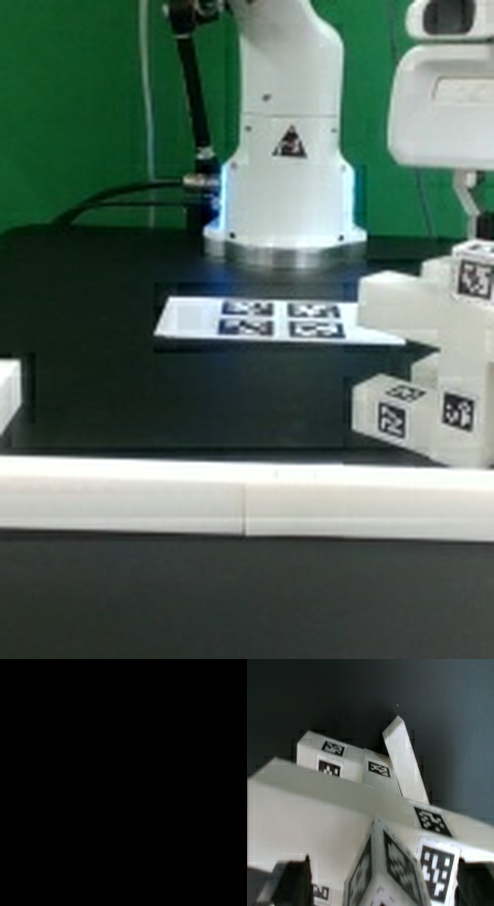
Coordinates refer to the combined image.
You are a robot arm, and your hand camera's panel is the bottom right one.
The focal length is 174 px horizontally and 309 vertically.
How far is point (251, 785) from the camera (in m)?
0.092
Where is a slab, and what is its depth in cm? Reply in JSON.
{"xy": [324, 802], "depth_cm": 9.5}
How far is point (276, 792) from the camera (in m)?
0.093
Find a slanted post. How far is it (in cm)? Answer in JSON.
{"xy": [404, 756], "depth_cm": 16.4}
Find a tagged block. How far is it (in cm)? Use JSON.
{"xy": [396, 868], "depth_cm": 7.3}
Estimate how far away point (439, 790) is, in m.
0.203
